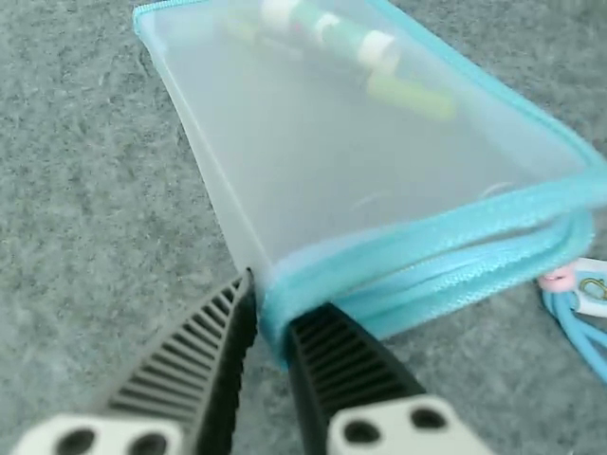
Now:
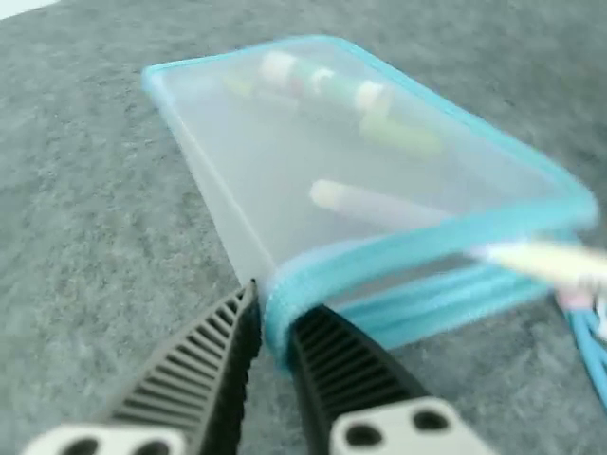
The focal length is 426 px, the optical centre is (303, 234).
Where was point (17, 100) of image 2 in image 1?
out of view
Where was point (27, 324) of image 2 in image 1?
out of view
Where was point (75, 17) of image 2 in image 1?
out of view
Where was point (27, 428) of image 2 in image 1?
out of view
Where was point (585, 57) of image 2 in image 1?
out of view
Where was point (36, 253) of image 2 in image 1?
out of view
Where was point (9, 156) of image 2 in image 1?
out of view
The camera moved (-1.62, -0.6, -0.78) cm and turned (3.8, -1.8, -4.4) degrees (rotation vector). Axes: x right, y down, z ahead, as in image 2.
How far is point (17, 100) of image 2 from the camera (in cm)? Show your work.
In image 1: out of view, so can't triangulate
Depth by eye ≈ 25.5 cm
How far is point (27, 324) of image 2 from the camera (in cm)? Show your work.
In image 1: out of view, so can't triangulate
Depth by eye ≈ 19.5 cm
